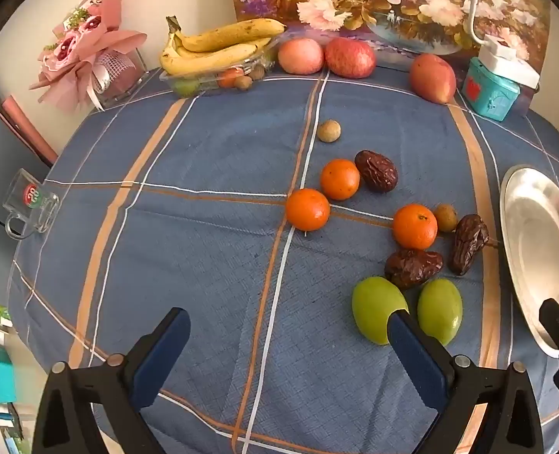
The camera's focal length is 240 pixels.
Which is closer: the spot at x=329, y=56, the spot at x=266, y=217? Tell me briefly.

The spot at x=266, y=217 is closer.

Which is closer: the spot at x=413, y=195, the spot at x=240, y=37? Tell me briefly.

The spot at x=413, y=195 is closer.

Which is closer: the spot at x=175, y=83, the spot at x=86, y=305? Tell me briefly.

The spot at x=86, y=305 is closer.

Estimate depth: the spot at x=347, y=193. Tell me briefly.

The spot at x=347, y=193 sits about 7.7 inches away.

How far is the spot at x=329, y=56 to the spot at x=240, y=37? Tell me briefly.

I get 5.4 inches.

